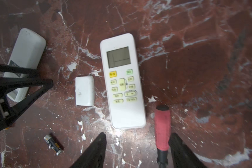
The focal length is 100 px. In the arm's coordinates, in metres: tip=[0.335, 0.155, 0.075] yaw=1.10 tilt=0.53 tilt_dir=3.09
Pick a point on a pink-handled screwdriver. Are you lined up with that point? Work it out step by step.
Pink-handled screwdriver: at (162, 129)
Where the gripper would land: (143, 117)
Gap right in the picture ≈ 0.026 m
Gap up in the picture ≈ -0.012 m
Picture right, in the arm's axes = (cos(yaw), sin(yaw)) = (cos(1.10), sin(1.10)) = (0.454, 0.891)
Picture up, in the arm's axes = (-sin(yaw), cos(yaw)) = (-0.891, 0.454)
Move = gap right × picture right + gap up × picture up = 0.026 × (0.454, 0.891) + (-0.012) × (-0.891, 0.454) = (0.022, 0.018) m
New position = tip + move = (0.335, 0.155) + (0.022, 0.018) = (0.357, 0.173) m
Distance to move = √(0.022² + 0.018²) = 0.028 m
Lined up (within 0.02 m)? 0.028 ≥ 0.02, so no
